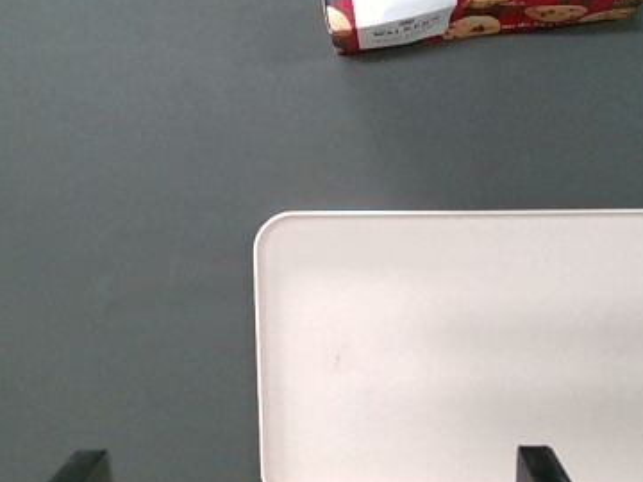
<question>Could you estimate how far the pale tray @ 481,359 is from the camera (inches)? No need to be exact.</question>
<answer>around 23 inches</answer>
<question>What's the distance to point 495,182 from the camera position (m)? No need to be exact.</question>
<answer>around 0.57 metres</answer>
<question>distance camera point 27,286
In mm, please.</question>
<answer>around 611 millimetres</answer>
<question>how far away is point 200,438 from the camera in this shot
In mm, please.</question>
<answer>around 619 millimetres</answer>
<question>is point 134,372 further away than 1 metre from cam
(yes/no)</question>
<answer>no</answer>
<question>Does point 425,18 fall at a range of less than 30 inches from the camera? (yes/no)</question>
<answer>yes</answer>
